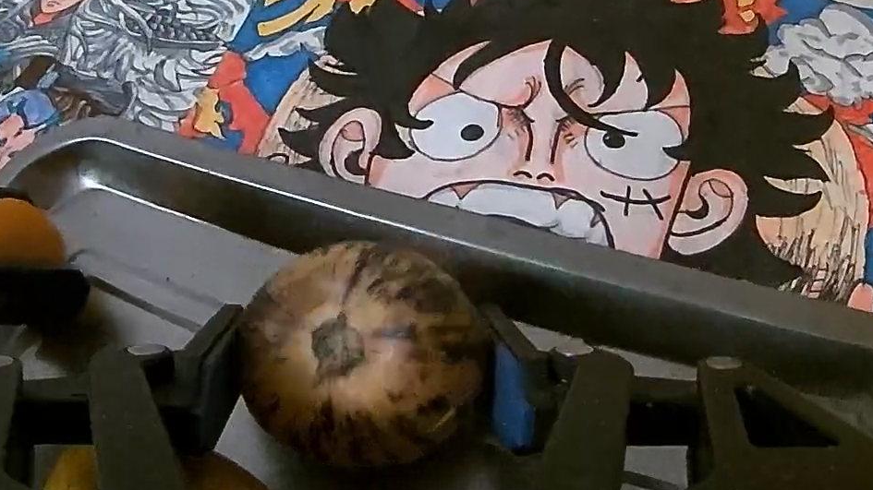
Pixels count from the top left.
[INFO] depth at the round striped melon-like fruit: 0.110 m
[INFO] the round striped melon-like fruit span across: 0.043 m
